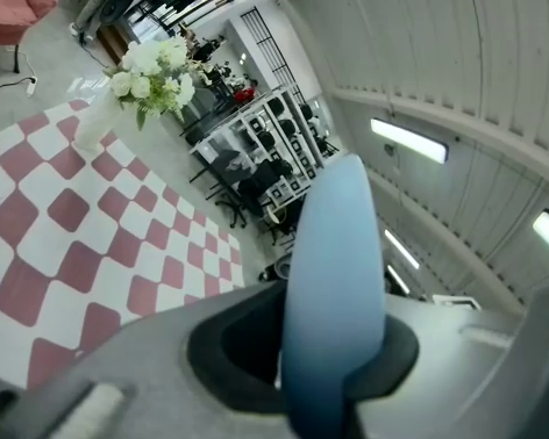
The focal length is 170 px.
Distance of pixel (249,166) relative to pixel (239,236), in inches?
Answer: Approximately 42.5 in.
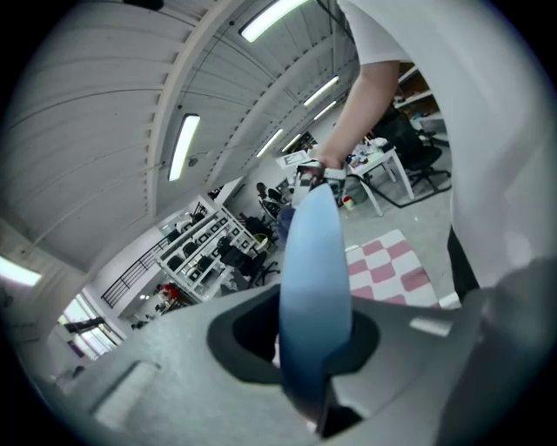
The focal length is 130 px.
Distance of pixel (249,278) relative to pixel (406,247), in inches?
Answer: Approximately 97.8 in.
